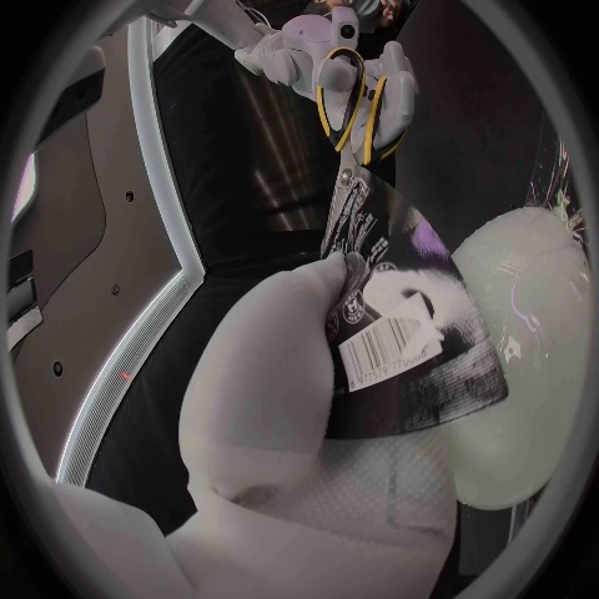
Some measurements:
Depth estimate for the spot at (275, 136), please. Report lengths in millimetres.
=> 792mm
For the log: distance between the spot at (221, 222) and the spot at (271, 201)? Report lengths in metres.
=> 0.404m
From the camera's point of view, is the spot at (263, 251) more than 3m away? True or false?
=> False
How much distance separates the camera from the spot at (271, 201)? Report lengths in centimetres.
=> 100.8cm
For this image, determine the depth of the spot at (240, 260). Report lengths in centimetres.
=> 126.7cm
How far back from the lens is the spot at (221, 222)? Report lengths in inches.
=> 43.6in
